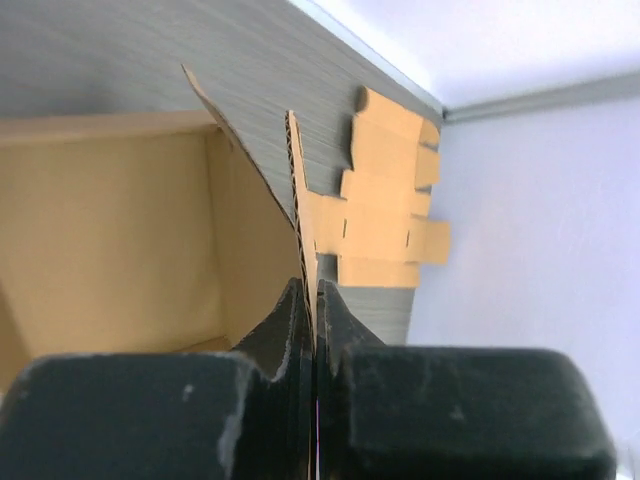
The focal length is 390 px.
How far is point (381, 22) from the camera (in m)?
0.602
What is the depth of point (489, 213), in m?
0.758
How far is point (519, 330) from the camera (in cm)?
68.4
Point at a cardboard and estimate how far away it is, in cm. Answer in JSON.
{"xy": [381, 235], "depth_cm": 70.3}
